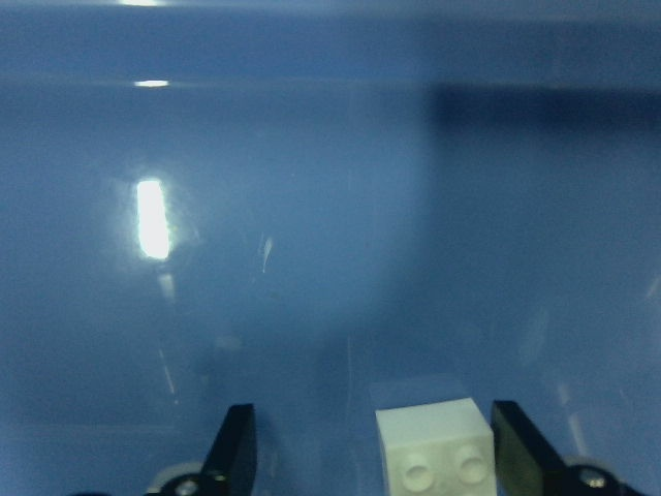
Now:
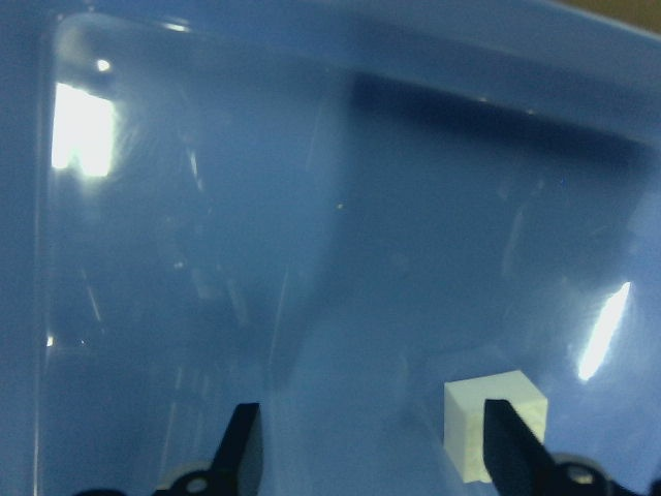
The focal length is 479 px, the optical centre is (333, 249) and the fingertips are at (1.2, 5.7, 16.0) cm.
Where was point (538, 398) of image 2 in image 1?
[481, 431]
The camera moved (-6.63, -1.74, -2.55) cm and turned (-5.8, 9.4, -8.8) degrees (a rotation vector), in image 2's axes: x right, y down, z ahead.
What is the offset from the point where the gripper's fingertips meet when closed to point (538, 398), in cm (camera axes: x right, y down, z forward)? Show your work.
Same point in image 1: (481, 431)
Lens distortion: small
Corrected for the turn = (481, 431) rotated by (5.8, -9.4, 8.8) degrees = (371, 386)
Disparity in x = 371 - 538 = -167 px
Pixels from centre = 371 - 333 = 38 px
Depth = (focal length * move right - pixels from centre * move ahead) / disparity = (479 * (-6.63) - 38 * (-2.55)) / (-167) = (-3175.77 - (-96.9)) / (-167) = -3078.87 / (-167) = 18.4 cm
Right of the camera = (x - centre x) * depth / focal length = (538 - 333) * 18.4 / 479 = 7.9 cm
Down from the camera = (y - centre y) * depth / focal length = (398 - 249) * 18.4 / 479 = 5.7 cm
From the fingertips = (right, down, depth) - fingertips = (7.9, 5.7, 18.4) - (1.2, 5.7, 16.0) = (6.7, 0.0, 2.4) cm
If I closed now, would that point be between the fingertips? no
